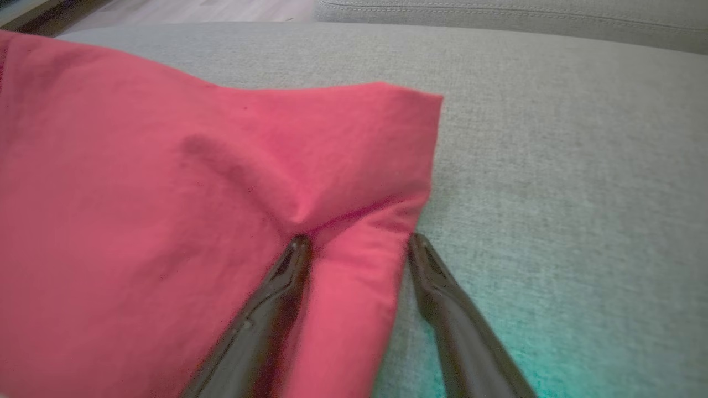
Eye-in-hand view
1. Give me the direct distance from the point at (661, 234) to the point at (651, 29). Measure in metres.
The distance is about 0.372m.
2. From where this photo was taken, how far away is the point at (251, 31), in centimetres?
The depth is 22.9cm.
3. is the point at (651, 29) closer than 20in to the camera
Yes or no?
yes
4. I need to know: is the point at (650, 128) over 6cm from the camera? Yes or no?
yes
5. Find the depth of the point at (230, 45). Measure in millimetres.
About 216mm from the camera.
